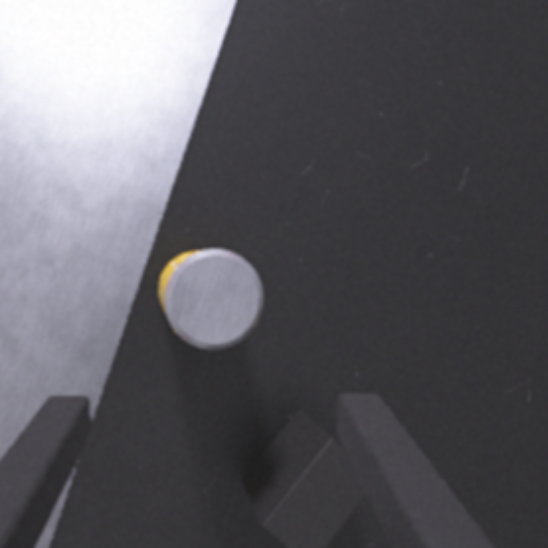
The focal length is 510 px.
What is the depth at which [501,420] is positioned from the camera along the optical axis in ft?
1.753

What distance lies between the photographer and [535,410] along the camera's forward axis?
54.4cm

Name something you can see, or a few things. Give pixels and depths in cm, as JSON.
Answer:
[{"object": "can", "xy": [210, 297], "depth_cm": 33.3}]

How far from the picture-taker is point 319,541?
1.322 ft

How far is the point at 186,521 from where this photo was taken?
456 millimetres

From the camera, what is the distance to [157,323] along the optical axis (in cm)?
44.4

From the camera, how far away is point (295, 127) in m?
0.472

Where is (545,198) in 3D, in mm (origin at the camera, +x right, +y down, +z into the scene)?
(274, -80, 543)

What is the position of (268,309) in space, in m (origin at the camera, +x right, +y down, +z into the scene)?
(-0.008, 0.031, 0.470)

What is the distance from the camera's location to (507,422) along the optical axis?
0.536 metres

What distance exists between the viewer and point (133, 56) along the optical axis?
1.117m
